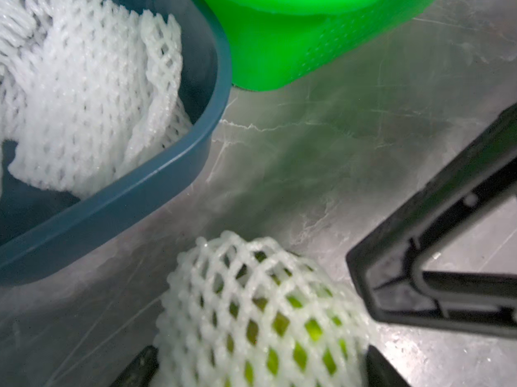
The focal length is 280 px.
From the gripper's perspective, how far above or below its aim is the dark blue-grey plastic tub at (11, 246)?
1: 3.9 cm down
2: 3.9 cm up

2

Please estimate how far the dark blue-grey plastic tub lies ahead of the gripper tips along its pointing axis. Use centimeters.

0.8 cm

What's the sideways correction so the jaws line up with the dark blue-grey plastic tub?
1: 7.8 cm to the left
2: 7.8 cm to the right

1

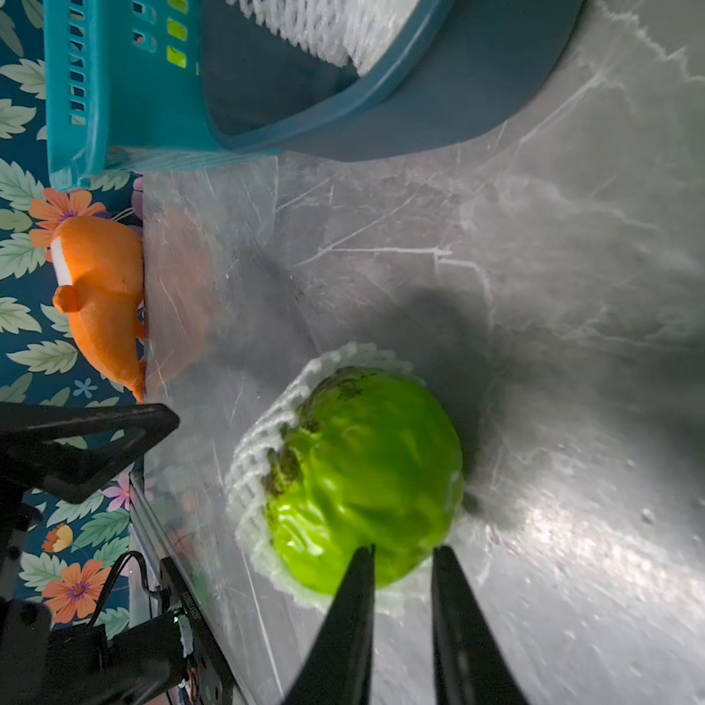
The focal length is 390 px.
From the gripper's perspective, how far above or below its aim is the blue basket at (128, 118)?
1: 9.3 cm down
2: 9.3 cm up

2

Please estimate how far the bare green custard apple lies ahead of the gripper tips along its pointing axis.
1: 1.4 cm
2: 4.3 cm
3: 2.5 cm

3

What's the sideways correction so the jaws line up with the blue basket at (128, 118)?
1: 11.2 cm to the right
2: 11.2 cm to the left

2

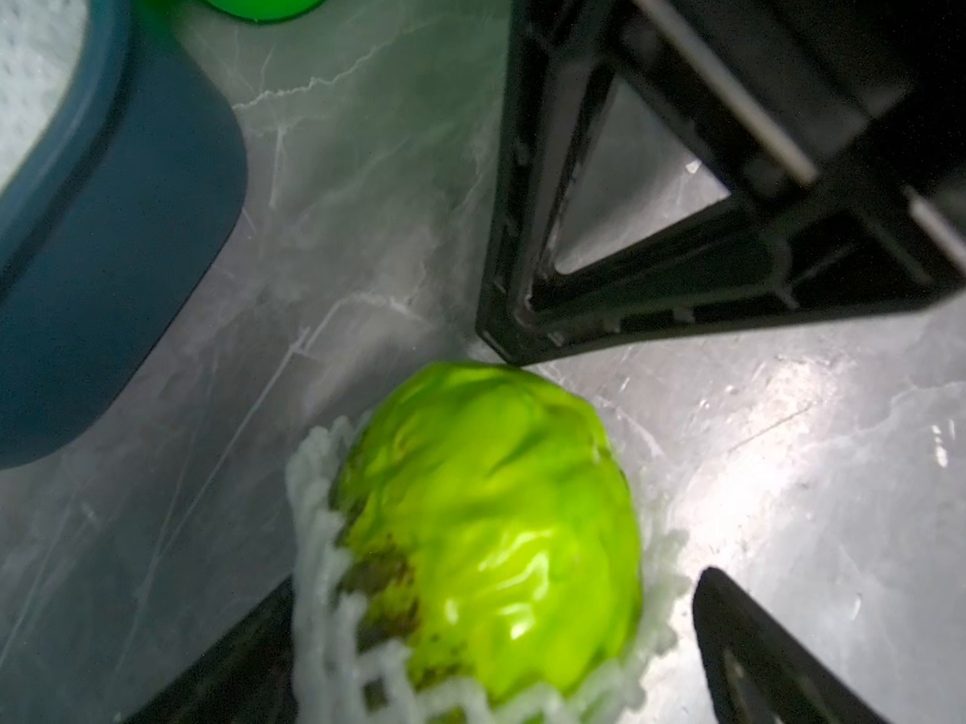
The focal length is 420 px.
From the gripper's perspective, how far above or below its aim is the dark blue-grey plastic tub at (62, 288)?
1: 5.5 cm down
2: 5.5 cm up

2

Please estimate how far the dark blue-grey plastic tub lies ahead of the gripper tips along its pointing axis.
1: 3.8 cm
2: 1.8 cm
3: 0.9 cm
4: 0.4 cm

1

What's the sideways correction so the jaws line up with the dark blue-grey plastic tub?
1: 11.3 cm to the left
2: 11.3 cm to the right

1

